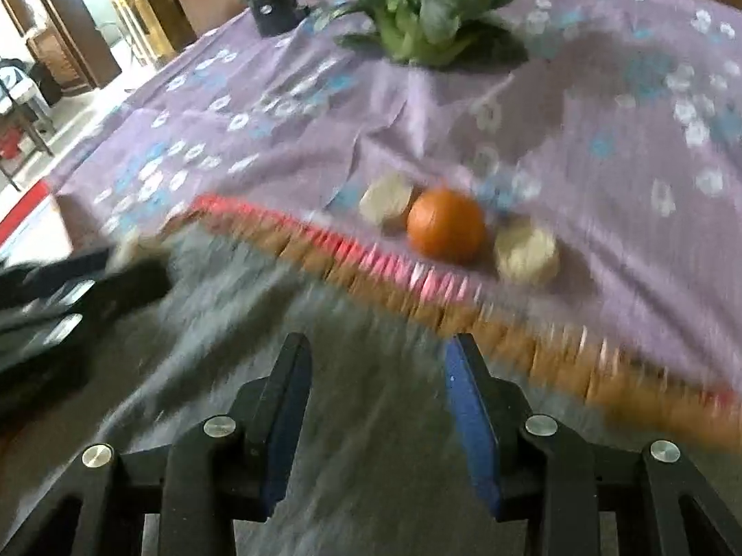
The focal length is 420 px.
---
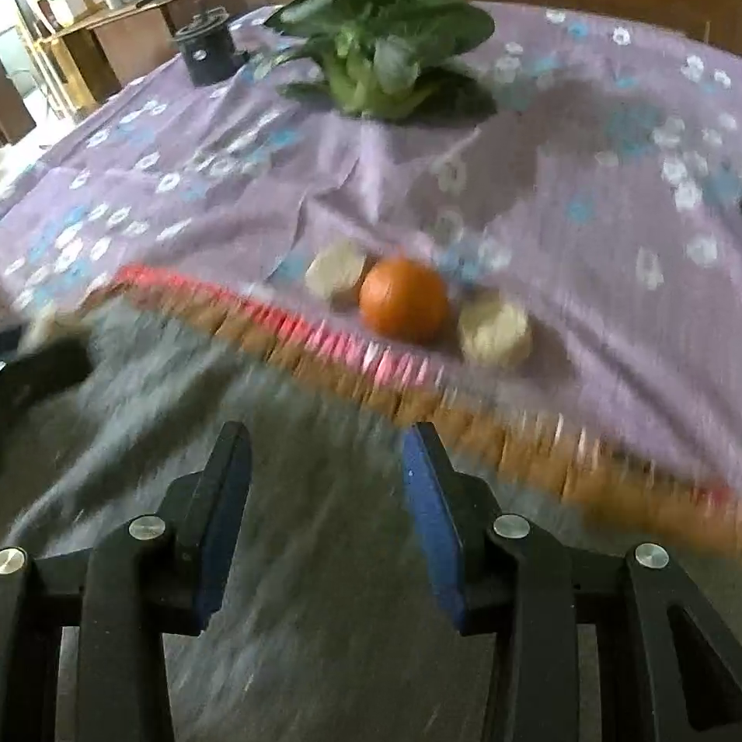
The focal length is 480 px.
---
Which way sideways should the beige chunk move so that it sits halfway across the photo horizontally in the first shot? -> Left
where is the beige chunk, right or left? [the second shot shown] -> Right
